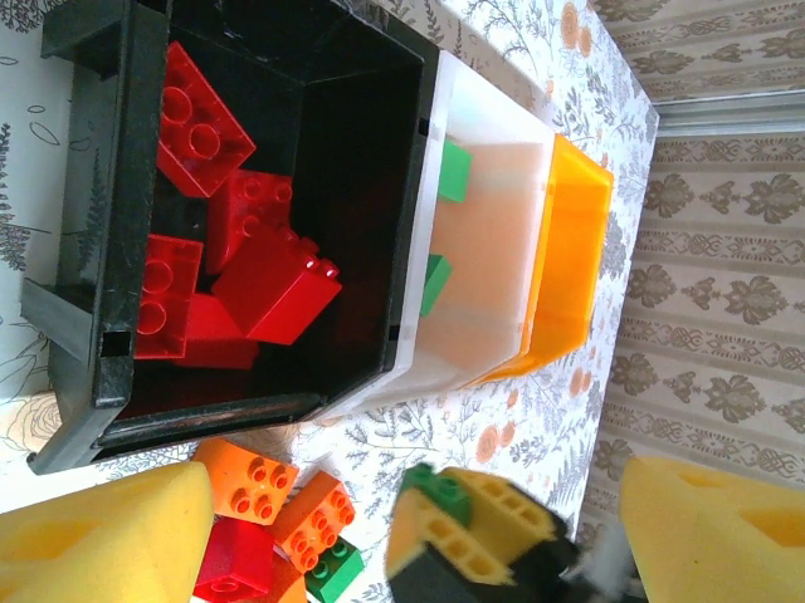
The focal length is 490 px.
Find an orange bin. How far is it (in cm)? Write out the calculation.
Pixel: (572, 264)
Edge pixels: (526, 373), (596, 163)
Apparent size = √((596 - 526)² + (373 - 163)²) = 221 px
Physical size ≈ 17.5 cm
Distance = focal length · physical size / apparent size = 490 · 17.5 / 221 = 38.8 cm
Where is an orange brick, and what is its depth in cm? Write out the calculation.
Pixel: (253, 483)
Edge pixels: (225, 515), (251, 451)
Apparent size = √((251 - 225)² + (515 - 451)²) = 69 px
Physical size ≈ 3.2 cm
Distance = focal length · physical size / apparent size = 490 · 3.2 / 69 = 22.7 cm
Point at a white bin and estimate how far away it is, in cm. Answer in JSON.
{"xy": [497, 251], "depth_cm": 31.4}
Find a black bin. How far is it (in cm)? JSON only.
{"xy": [88, 214], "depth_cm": 16.7}
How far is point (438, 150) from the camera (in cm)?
21.7
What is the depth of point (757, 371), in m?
0.664
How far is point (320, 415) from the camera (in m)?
0.244
